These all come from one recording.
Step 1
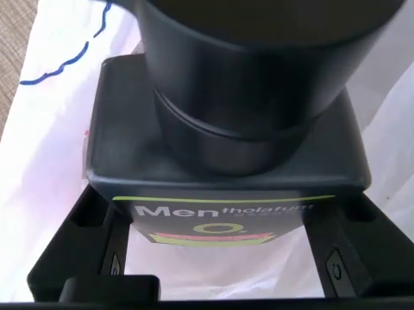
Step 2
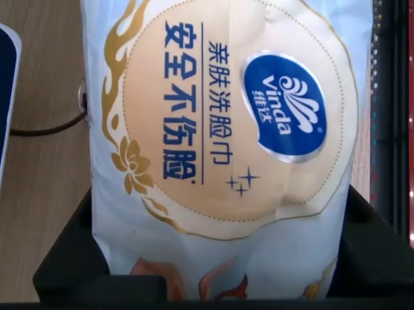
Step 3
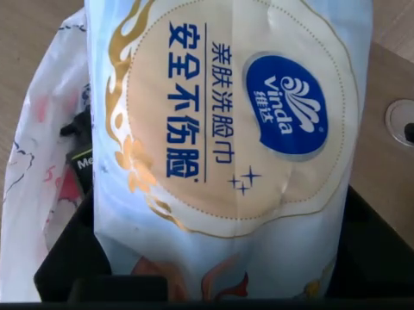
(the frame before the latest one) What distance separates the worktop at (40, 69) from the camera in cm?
22cm

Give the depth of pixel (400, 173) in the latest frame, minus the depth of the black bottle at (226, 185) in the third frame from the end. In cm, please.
24cm

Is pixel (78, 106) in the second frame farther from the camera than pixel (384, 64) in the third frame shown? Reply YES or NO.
NO

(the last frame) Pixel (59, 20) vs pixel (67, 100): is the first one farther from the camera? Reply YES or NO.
YES

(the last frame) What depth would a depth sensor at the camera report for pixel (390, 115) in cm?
33cm

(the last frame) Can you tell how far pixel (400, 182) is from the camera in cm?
31cm

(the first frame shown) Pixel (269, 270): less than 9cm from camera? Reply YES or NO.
NO

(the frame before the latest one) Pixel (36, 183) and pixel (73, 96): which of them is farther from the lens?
Pixel (73, 96)

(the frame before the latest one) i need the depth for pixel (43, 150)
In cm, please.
23cm

